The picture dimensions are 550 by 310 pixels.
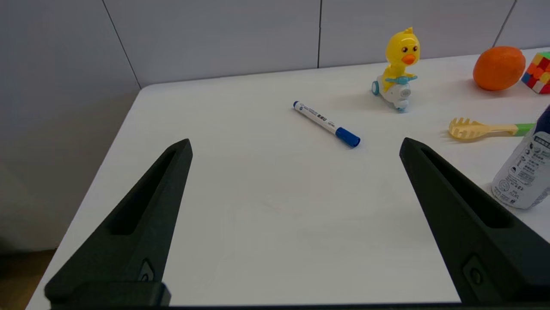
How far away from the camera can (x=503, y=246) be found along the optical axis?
2.70 inches

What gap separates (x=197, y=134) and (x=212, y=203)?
0.514 feet

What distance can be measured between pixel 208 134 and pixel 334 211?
9.98 inches

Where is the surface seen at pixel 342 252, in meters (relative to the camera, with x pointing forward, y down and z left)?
(0.303, 0.102, -0.069)

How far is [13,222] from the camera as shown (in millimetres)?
898

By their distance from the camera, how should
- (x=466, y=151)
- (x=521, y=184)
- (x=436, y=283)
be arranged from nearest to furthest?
(x=436, y=283) < (x=521, y=184) < (x=466, y=151)

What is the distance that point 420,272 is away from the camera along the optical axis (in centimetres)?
28.2

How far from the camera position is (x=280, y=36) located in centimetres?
57.6

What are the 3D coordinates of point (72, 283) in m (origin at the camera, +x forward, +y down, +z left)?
(0.060, 0.028, 0.045)

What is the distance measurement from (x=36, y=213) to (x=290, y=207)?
3.134ft

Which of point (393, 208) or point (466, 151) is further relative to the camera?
point (466, 151)

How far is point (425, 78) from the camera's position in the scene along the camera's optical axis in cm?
57.0

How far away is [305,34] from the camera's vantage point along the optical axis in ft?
1.900

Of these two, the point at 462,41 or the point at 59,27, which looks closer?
the point at 59,27

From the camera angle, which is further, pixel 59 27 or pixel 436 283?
pixel 59 27

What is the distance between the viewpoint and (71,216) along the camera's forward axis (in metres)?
0.906

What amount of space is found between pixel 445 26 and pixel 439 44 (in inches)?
1.52

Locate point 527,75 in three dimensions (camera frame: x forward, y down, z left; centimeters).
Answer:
(52.7, -16.0, -47.5)

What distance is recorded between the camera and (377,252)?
30.0cm

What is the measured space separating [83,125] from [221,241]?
57.3 cm

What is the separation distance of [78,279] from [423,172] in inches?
4.40

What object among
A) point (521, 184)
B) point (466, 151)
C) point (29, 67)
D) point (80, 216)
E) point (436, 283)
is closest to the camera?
point (436, 283)

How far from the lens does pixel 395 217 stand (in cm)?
33.2
